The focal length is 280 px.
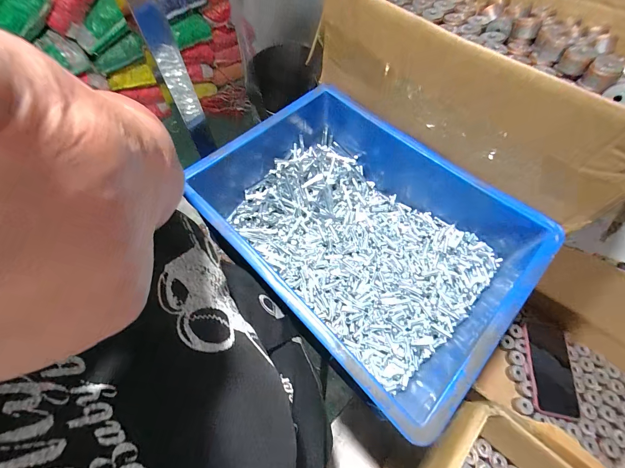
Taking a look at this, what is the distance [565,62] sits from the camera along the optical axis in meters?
0.36

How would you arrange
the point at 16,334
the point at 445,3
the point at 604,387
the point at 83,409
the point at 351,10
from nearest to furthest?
1. the point at 16,334
2. the point at 83,409
3. the point at 351,10
4. the point at 445,3
5. the point at 604,387

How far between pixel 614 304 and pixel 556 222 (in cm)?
41.6

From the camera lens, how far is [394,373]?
0.37m

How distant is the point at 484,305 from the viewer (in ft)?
1.23

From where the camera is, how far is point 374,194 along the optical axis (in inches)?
19.84

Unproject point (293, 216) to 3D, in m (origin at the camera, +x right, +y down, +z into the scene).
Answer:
(-0.032, -0.029, 0.475)

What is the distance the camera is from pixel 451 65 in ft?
1.07

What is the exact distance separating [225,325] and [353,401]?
0.47 m

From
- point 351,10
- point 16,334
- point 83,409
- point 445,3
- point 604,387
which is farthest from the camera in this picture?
point 604,387

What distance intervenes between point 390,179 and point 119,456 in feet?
1.53

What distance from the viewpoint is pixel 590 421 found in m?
0.51

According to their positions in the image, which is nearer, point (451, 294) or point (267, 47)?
point (451, 294)

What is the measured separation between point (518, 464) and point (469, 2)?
0.71 meters

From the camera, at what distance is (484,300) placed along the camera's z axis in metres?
0.38

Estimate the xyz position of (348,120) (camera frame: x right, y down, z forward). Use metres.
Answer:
(0.059, -0.185, 0.463)

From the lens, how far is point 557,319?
61.1cm

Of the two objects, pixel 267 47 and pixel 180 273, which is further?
pixel 267 47

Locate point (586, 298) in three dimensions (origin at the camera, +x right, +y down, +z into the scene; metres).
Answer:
(0.565, 0.134, 0.584)

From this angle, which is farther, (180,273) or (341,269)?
(341,269)

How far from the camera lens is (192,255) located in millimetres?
190

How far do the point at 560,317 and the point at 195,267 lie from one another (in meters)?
0.76

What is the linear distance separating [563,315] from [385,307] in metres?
0.49
